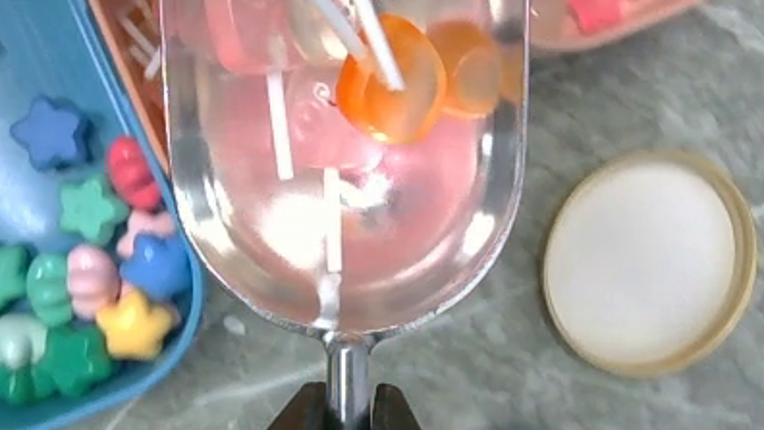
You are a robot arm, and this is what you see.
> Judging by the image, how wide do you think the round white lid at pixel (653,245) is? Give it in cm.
Close to 8.3 cm.
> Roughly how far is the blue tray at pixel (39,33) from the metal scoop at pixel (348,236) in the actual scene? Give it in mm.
About 179 mm.
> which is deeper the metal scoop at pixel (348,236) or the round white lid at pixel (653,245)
I'd go with the round white lid.
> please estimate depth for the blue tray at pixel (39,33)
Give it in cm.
Somewhere near 24.4 cm.
